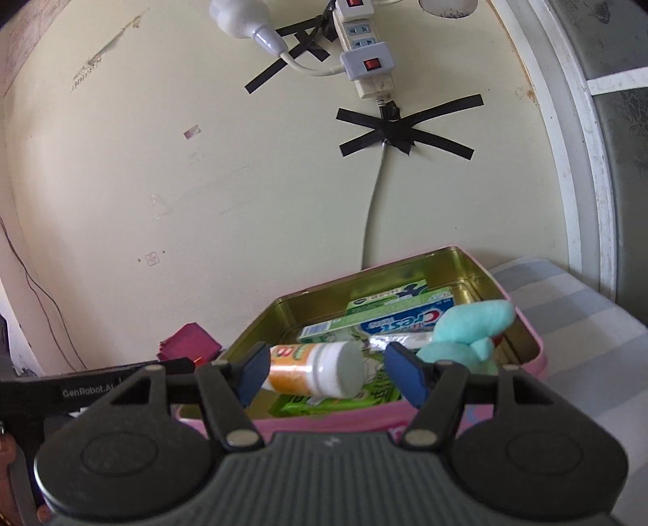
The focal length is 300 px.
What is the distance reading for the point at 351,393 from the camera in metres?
0.25

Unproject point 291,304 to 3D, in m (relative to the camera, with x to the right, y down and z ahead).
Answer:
(-0.066, 0.044, 0.496)

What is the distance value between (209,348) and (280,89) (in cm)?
42.3

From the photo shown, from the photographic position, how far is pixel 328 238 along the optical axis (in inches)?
18.41

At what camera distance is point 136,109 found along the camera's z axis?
42.1 centimetres

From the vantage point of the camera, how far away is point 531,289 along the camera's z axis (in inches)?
13.25

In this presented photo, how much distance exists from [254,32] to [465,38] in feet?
1.04

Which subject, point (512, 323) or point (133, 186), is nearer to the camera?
point (512, 323)

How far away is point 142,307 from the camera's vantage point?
0.57 m

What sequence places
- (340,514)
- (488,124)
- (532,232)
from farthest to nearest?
(532,232) > (488,124) > (340,514)

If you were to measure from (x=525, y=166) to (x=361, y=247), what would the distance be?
30.5 cm

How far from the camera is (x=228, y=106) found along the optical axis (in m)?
0.41

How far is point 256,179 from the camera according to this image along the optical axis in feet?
1.47

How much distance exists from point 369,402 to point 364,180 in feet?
1.03

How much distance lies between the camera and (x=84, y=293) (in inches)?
23.42

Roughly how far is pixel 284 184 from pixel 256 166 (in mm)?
55

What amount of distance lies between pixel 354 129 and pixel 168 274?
434mm

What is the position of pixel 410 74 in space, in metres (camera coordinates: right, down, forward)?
(0.116, -0.303, 0.361)

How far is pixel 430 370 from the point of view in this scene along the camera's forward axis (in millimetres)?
103

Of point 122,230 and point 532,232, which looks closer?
point 532,232

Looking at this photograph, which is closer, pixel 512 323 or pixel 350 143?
pixel 512 323

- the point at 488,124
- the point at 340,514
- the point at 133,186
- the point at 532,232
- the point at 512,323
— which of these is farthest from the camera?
the point at 133,186

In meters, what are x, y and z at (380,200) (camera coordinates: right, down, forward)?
(0.072, -0.116, 0.437)
